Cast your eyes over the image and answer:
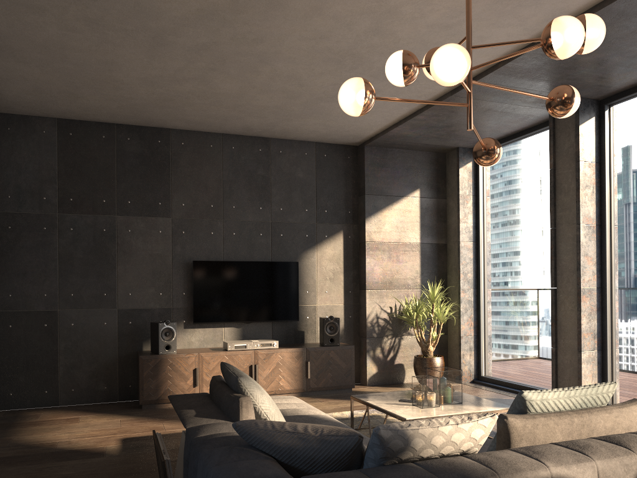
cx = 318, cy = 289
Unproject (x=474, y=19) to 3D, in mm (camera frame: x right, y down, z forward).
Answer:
(1073, -1857, 3782)

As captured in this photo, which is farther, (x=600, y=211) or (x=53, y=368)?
(x=53, y=368)

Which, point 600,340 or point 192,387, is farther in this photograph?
point 192,387

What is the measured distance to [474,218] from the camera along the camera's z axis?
7.06 metres

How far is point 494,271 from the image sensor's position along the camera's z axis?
6802mm

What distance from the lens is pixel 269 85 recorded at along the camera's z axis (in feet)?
16.3

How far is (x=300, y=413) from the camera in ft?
12.1

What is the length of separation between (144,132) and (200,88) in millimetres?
1422

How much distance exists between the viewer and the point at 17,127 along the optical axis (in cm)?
569

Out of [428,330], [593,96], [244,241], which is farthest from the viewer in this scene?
[428,330]

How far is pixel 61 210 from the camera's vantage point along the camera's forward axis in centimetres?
583

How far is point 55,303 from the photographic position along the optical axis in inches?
228

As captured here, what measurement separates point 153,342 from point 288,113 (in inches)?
110

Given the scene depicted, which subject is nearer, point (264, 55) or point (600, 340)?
point (264, 55)

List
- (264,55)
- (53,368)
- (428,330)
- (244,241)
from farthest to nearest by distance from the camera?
(428,330) → (244,241) → (53,368) → (264,55)

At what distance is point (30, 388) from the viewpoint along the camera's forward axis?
572 cm

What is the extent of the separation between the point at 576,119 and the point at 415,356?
3.15 meters

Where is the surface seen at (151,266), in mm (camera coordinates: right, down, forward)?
(-1870, -261, 6151)

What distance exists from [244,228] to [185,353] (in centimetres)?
166

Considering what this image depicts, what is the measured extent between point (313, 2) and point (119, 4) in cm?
125

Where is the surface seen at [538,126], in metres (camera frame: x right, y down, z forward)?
(2.42, -1.79, 6.04)

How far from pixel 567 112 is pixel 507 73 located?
5.22 ft

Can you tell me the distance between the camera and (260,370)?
6.05 metres
